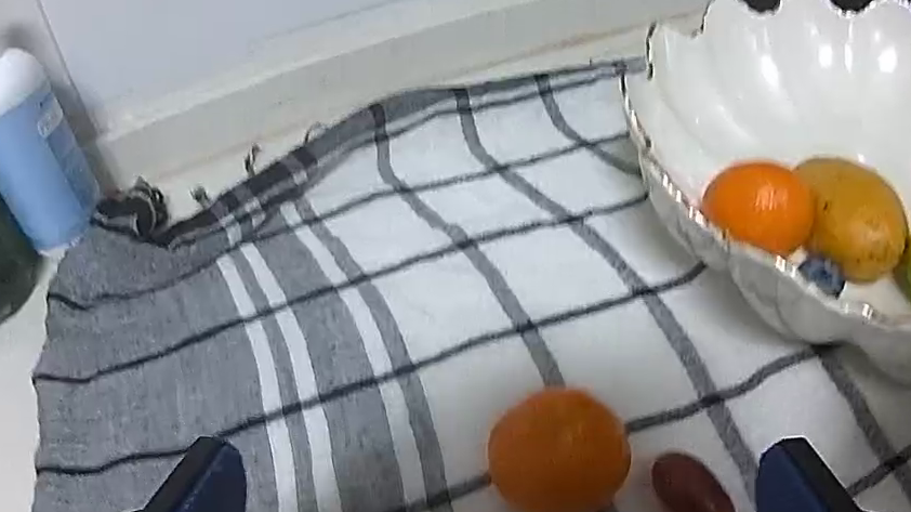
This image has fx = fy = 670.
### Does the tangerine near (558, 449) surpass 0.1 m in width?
No.

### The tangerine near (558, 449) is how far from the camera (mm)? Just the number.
199

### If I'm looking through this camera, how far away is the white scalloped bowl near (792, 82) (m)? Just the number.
0.359

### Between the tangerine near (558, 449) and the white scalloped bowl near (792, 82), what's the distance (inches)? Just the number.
10.9

